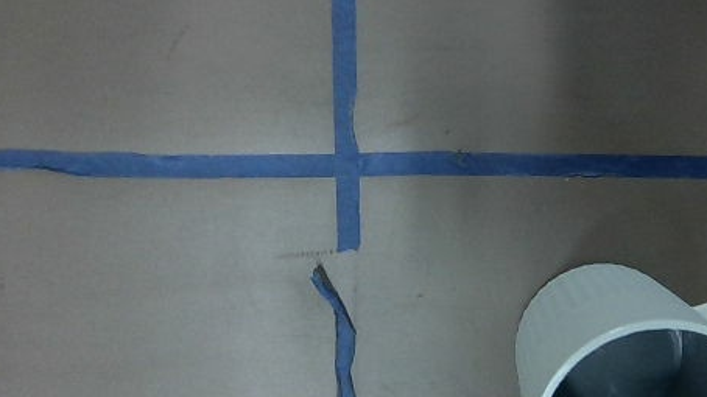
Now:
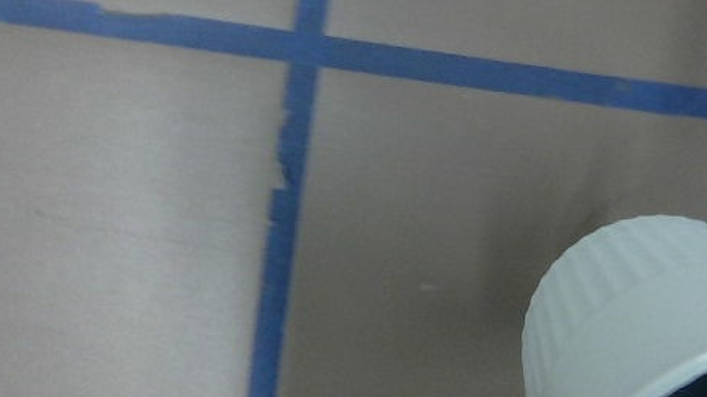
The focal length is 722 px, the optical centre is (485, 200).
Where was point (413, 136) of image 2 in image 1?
out of view
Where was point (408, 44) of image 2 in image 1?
out of view
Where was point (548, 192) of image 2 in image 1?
out of view
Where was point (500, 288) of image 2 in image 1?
out of view
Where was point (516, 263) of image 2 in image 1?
out of view
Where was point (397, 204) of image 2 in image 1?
out of view
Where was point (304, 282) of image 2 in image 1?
out of view
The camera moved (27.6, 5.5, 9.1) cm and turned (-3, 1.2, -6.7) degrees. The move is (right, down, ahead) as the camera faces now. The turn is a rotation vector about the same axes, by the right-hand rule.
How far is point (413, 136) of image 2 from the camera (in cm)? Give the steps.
Match in image 1: out of view, so can't triangulate
Depth ≈ 24.2 cm
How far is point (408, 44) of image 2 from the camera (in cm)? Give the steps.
Match in image 1: out of view, so can't triangulate
Depth ≈ 23.7 cm
